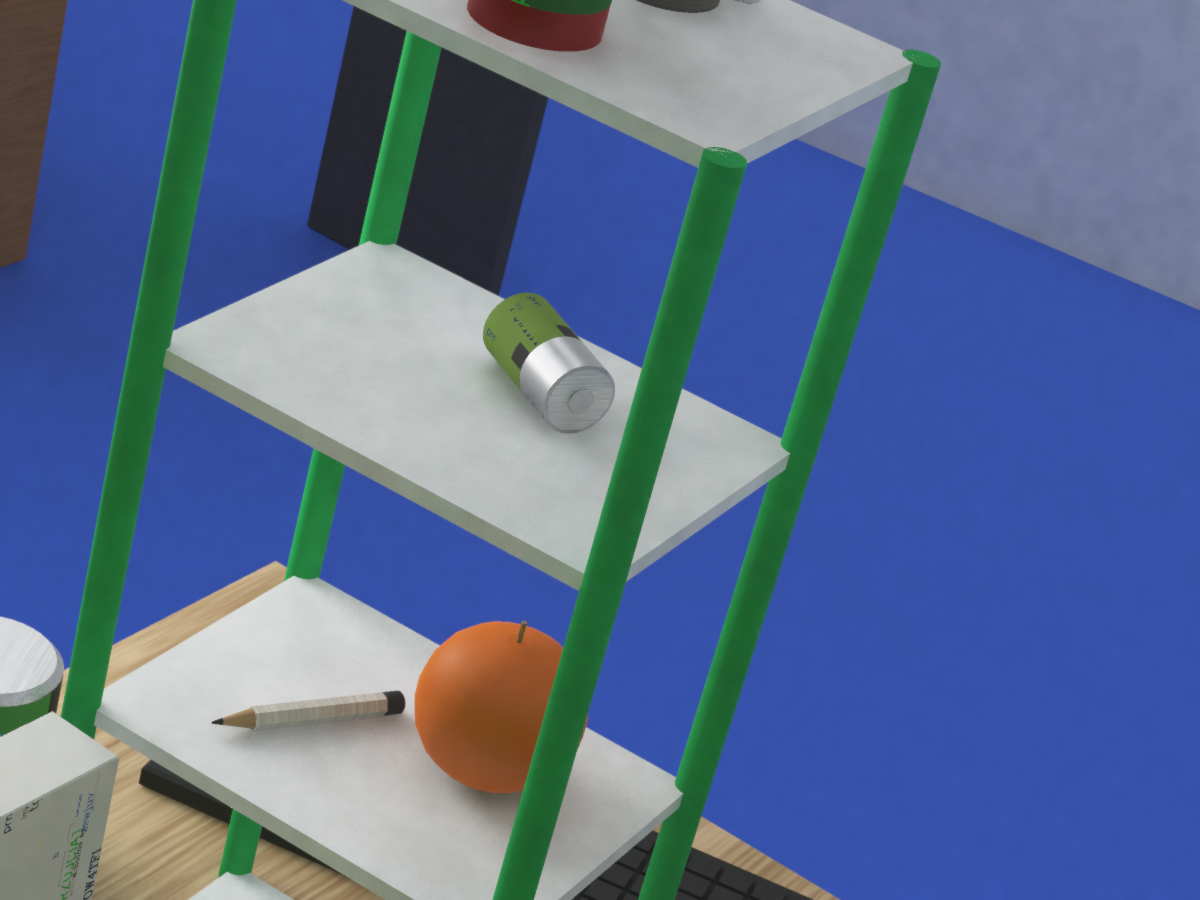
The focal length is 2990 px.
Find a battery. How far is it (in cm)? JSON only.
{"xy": [548, 363], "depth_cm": 123.1}
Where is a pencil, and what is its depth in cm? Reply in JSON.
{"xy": [317, 711], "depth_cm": 133.4}
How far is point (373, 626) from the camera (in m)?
1.42
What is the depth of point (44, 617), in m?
3.04
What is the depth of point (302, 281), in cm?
130.2
